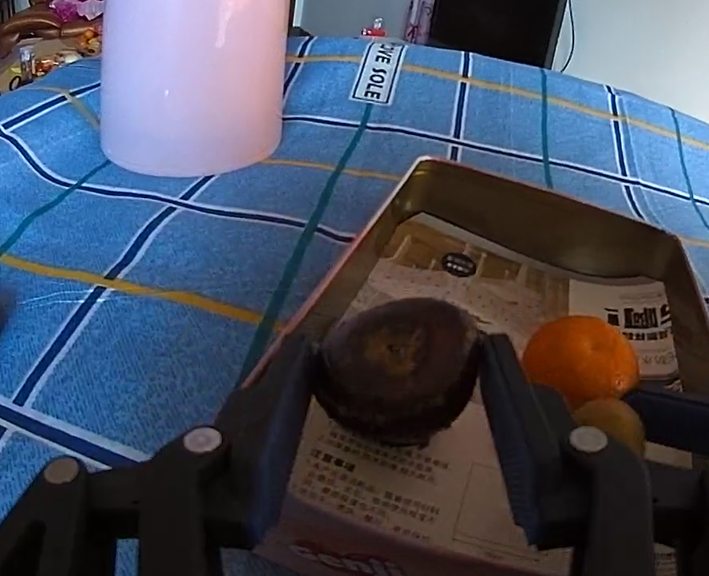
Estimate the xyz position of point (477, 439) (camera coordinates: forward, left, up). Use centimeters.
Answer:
(16.8, -4.4, -5.6)

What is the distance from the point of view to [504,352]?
10.7cm

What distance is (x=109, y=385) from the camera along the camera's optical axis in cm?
16.1

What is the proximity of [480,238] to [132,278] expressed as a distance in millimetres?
184

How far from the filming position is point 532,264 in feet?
0.846

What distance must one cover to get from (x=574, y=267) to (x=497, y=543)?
170 millimetres

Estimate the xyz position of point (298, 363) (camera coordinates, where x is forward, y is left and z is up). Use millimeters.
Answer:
(108, 13, -17)

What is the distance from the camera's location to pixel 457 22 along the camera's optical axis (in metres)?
1.832

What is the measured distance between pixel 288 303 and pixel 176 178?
0.448 feet

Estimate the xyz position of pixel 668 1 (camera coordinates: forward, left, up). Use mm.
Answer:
(1092, -978, 871)

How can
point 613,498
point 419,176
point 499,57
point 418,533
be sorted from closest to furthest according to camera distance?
point 613,498 < point 418,533 < point 419,176 < point 499,57

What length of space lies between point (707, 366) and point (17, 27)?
140.16 inches

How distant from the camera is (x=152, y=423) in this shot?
15.3cm

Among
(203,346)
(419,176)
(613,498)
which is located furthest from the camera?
(419,176)

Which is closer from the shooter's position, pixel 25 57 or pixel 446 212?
pixel 446 212

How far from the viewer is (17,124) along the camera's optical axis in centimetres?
26.6

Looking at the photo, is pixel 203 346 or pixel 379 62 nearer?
pixel 203 346

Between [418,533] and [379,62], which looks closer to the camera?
[418,533]

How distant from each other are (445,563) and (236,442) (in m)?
0.053

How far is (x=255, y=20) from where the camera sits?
10.45 inches

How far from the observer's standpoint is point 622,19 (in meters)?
1.276

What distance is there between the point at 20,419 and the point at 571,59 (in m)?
1.889

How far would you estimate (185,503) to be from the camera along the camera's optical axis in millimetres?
68
